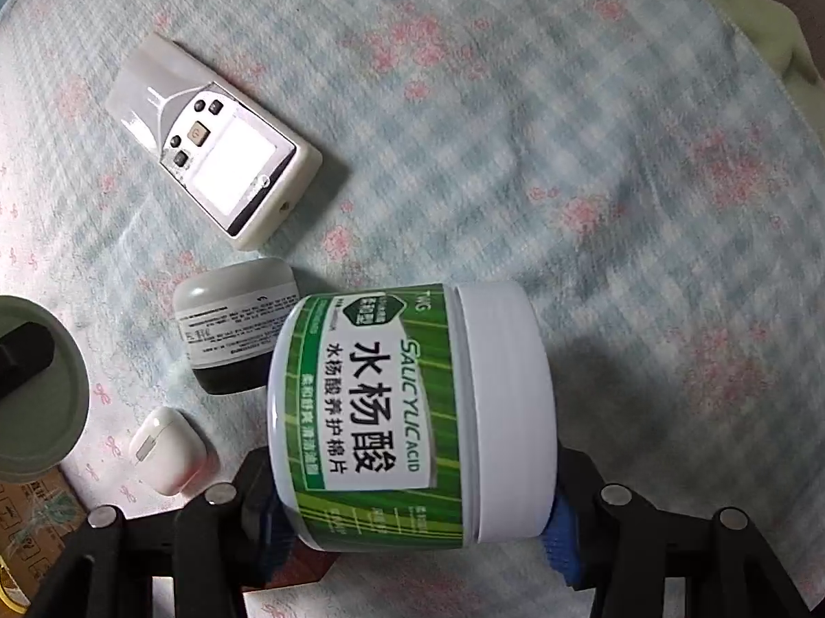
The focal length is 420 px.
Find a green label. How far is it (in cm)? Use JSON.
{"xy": [371, 404], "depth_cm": 8.1}
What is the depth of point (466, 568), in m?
0.20
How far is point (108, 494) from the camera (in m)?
0.26
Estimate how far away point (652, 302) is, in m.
0.18
